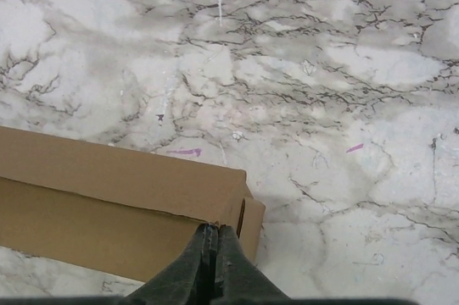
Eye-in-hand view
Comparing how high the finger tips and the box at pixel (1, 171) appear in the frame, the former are lower.
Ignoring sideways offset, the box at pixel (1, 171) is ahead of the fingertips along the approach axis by 3.6 centimetres.
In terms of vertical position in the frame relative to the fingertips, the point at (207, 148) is further up.
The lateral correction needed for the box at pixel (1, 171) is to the left.
